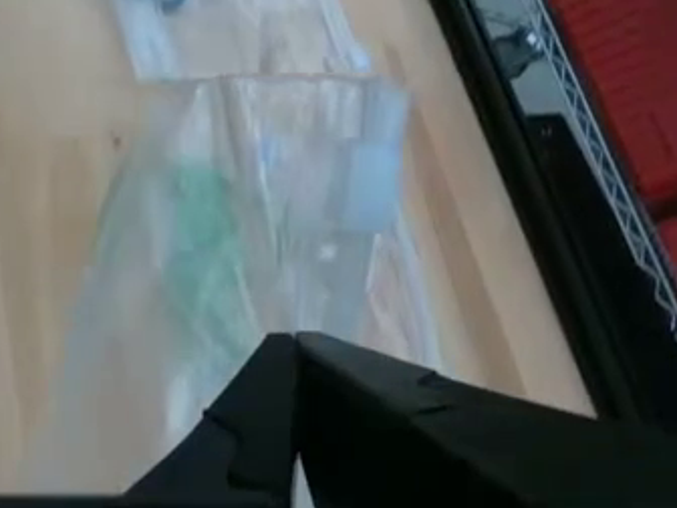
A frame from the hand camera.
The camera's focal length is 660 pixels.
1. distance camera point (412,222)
37.0 centimeters
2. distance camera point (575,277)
41.8 centimeters
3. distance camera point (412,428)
6.5 centimeters
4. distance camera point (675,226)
120.9 centimeters
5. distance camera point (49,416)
21.8 centimeters
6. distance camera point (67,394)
22.5 centimeters
